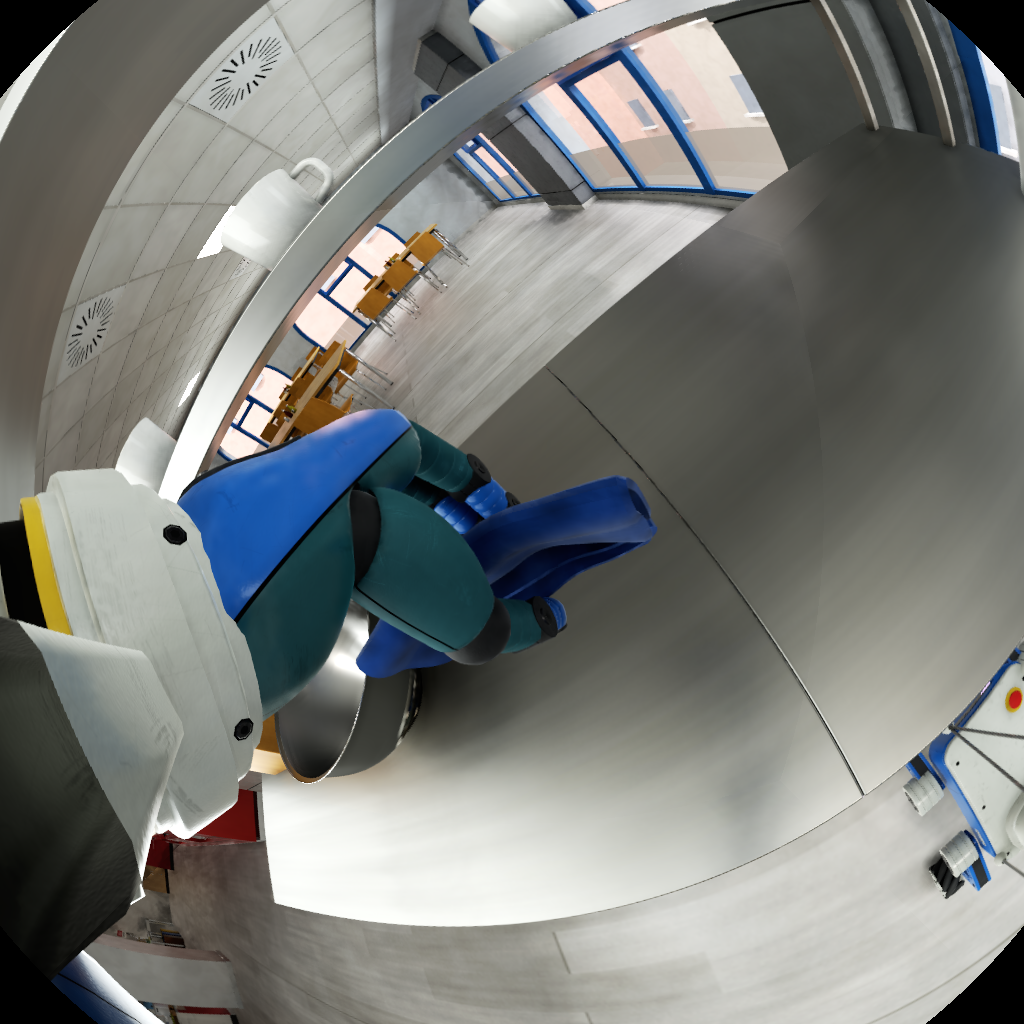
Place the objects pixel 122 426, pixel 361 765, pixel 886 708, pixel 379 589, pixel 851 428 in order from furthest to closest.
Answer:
pixel 122 426, pixel 361 765, pixel 851 428, pixel 886 708, pixel 379 589

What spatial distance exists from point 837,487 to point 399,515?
1.061 feet

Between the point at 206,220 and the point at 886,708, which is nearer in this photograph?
the point at 886,708

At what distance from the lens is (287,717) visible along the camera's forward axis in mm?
428

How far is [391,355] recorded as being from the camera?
491.1cm

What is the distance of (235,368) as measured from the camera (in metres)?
0.225

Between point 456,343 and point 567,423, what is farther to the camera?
point 456,343

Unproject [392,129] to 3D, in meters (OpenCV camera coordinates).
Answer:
(-2.012, -6.440, 4.240)

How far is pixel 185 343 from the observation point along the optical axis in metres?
3.682

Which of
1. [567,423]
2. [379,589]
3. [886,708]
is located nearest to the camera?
[379,589]

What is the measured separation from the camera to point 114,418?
2.497 metres

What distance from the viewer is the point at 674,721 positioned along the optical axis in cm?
25.4

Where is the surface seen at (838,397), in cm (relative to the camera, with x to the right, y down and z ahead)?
(29.4, -10.3, 26.2)

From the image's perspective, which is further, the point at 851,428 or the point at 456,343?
the point at 456,343

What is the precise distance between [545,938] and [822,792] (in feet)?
4.617

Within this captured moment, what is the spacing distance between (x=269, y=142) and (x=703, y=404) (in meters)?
3.757

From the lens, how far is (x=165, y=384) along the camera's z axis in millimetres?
3823

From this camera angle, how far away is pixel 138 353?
2.320 meters

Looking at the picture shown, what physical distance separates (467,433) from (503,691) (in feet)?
7.348

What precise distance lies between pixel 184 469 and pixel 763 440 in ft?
1.665

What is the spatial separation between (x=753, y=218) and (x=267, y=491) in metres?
0.717

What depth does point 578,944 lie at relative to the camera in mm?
713

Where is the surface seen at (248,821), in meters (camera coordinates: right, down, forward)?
(-2.165, 2.543, 2.032)
